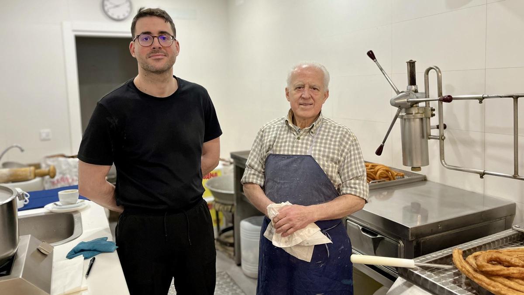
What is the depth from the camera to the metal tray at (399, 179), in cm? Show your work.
Edge pixels: (368, 184), (425, 175)
Real size across the view ≈ 30.9 cm
Size in pixels = √((425 - 368)² + (184 - 175)²) = 58 px
Focal length ≈ 430 px
Depth = focal length · real size / size in pixels = 430 · 30.9 / 58 = 229.1 cm
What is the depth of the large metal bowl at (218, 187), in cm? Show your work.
Edge pixels: (225, 174), (225, 204)
Real size across the view ≈ 26.5 cm
Size in pixels = 204 - 174 = 30 px
Depth = focal length · real size / size in pixels = 430 · 26.5 / 30 = 379.8 cm
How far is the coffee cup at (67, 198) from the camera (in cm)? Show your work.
Edge pixels: (58, 196), (79, 196)
Real size across the view ≈ 10.0 cm
Size in pixels = 79 - 58 = 21 px
Depth = focal length · real size / size in pixels = 430 · 10.0 / 21 = 204.8 cm
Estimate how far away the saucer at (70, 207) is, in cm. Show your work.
Edge pixels: (43, 208), (88, 203)
Real size across the view ≈ 21.0 cm
Size in pixels = √((88 - 43)² + (208 - 203)²) = 45 px
Depth = focal length · real size / size in pixels = 430 · 21.0 / 45 = 200.7 cm
